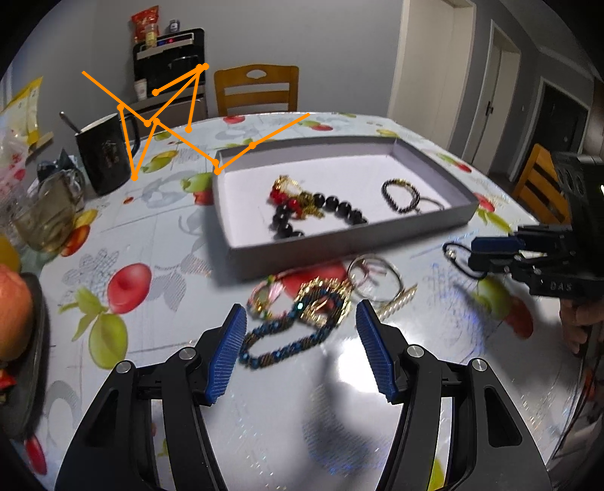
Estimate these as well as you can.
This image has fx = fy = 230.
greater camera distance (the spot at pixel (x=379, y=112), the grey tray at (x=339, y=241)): The spot at pixel (x=379, y=112).
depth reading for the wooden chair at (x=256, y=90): 98 centimeters.
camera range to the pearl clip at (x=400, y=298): 17 centimeters.
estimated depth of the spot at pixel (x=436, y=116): 171 centimeters.
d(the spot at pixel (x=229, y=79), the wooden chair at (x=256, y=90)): 18 centimeters.
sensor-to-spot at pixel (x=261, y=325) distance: 15 centimeters.
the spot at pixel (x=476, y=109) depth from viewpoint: 161 centimeters.
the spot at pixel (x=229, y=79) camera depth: 84 centimeters.
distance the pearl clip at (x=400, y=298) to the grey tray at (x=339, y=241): 7 centimeters.
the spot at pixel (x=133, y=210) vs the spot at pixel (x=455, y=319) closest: The spot at pixel (x=455, y=319).
